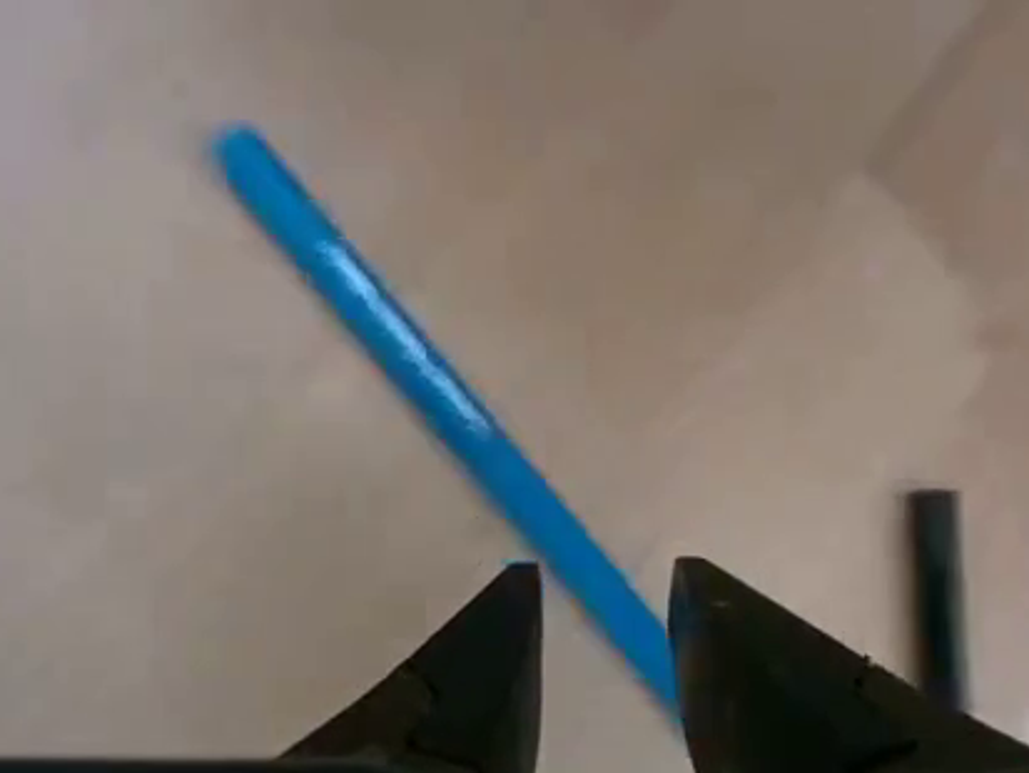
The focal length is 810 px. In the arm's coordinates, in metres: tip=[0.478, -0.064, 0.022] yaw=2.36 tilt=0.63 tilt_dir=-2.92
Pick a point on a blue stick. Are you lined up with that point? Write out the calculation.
Blue stick: at (270, 190)
Spot straight below the gripper: (546, 598)
Gap right in the picture: about -0.044 m
Gap up in the picture: about 0.058 m
Picture right, in the arm's axes = (cos(yaw), sin(yaw)) = (cos(2.36), sin(2.36)) = (-0.710, 0.704)
Picture up, in the arm's axes = (-sin(yaw), cos(yaw)) = (-0.704, -0.710)
Move = gap right * picture right + gap up * picture up = -0.044 * (-0.710, 0.704) + 0.058 * (-0.704, -0.710) = (-0.010, -0.072) m
New position = tip + move = (0.478, -0.064) + (-0.010, -0.072) = (0.468, -0.136) m
Distance to move = sqrt((-0.010)^2 + (-0.072)^2) = 0.073 m
Lined up (within 0.02 m)? 0.073 >= 0.02, so no
